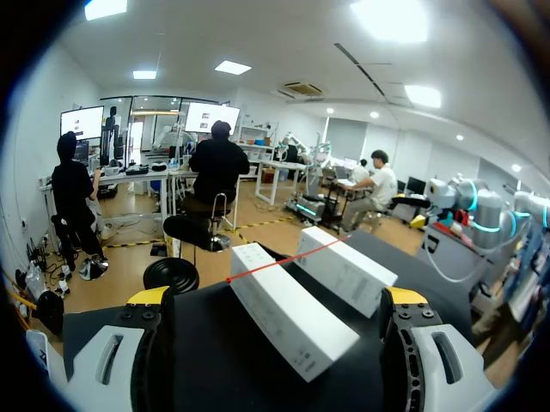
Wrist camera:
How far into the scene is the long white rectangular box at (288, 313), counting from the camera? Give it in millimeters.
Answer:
About 226 mm
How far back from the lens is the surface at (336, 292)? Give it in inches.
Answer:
About 16.4 in
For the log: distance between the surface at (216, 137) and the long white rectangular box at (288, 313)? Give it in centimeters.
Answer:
About 154.5 cm
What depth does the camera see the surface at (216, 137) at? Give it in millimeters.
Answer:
About 1431 mm
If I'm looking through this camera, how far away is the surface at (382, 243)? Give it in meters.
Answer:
About 0.764 m
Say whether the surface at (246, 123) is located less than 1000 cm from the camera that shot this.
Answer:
Yes
